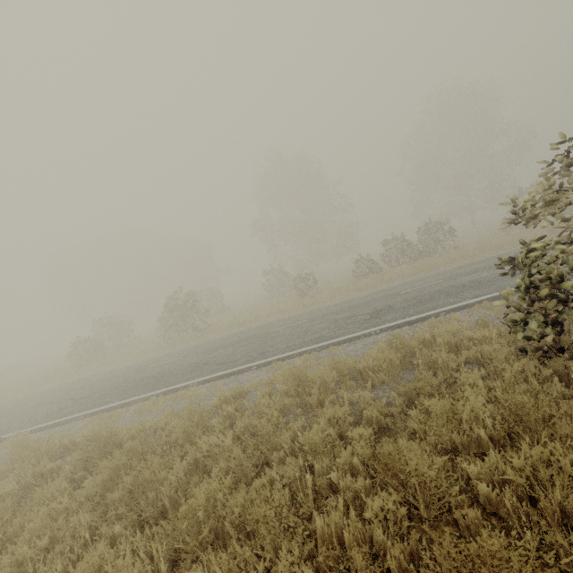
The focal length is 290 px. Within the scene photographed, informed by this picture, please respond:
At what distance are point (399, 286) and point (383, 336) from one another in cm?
661

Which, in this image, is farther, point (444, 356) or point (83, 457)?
point (83, 457)

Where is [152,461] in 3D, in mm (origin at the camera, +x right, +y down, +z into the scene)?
(-2228, 2914, 4770)

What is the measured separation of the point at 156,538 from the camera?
3.60 metres

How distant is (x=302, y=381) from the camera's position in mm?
6047

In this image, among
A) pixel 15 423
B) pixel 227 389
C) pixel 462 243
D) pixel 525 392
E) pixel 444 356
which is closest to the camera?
pixel 525 392

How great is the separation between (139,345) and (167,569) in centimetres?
2389

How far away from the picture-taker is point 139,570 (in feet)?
9.25

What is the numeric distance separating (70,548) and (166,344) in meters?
16.3

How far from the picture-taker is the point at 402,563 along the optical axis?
2416 millimetres

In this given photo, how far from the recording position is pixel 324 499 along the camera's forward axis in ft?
11.7

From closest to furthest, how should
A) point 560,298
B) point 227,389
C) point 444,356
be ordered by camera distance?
point 560,298
point 444,356
point 227,389

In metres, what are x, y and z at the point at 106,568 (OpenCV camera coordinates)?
(-1.82, 2.85, 2.90)

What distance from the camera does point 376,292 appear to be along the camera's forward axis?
14.3m

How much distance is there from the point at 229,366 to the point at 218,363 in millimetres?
899

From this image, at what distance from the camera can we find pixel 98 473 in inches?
187

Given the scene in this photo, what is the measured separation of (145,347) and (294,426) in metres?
20.0

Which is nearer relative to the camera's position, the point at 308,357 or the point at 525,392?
the point at 525,392

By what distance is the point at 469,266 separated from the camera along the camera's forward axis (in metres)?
13.4

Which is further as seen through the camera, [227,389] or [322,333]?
[322,333]

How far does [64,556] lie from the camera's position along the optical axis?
347 cm
